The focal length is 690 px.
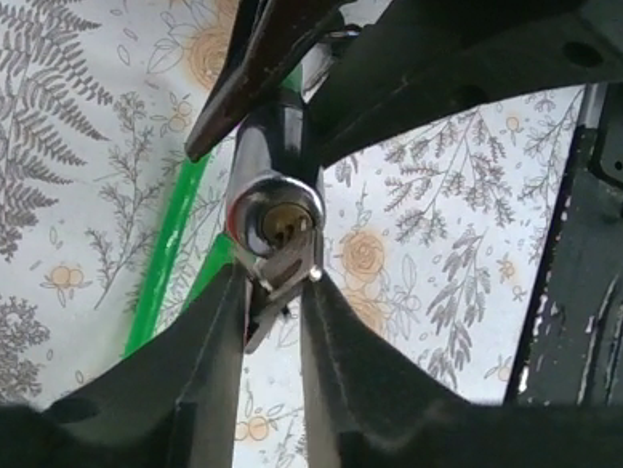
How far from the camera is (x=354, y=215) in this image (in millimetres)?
416

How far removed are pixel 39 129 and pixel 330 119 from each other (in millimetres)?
238

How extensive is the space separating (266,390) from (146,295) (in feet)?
0.281

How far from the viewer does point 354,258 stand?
413 mm

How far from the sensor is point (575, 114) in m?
0.471

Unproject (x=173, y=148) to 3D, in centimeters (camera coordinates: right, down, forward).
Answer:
(-7.9, -4.9, 38.8)

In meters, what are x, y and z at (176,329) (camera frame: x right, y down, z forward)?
(-0.020, 0.014, 0.104)

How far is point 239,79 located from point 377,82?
3.5cm

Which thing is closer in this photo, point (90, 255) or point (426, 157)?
point (90, 255)

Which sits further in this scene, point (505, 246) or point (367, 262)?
point (505, 246)

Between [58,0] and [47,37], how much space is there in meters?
0.023

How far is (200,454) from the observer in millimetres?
70

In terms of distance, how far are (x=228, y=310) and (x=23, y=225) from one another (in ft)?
0.927

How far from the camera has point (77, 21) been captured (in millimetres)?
378

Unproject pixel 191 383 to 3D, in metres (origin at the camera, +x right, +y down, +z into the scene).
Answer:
(-0.014, 0.018, 0.083)

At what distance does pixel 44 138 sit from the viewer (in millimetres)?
367

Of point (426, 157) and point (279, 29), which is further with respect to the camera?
point (426, 157)

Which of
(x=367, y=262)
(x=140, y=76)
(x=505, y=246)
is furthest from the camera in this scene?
(x=505, y=246)

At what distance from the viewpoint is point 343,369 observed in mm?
88

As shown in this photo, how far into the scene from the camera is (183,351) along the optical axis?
0.094 metres

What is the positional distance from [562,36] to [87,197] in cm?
29.5

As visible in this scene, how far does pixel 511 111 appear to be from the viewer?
0.457 meters

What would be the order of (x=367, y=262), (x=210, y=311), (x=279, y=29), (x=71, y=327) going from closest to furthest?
(x=210, y=311), (x=279, y=29), (x=71, y=327), (x=367, y=262)
